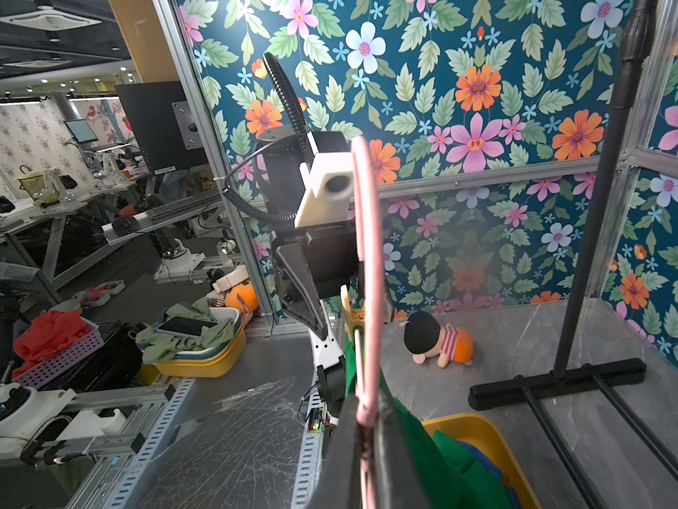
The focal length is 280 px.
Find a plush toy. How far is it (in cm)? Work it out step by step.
Location: (429, 340)
Opposite edges: (404, 334), (473, 346)
Span in the image = sqrt((473 - 404)^2 + (346 - 334)^2) = 70 px
Actual span ≈ 17.1 cm
Distance from the camera = focal length * actual span / span in the image = 280 * 17.1 / 70 = 68.4 cm
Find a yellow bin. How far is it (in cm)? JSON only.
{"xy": [207, 368], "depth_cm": 77.2}
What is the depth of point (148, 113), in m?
0.736
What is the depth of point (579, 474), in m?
0.501
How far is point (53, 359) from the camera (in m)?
1.096
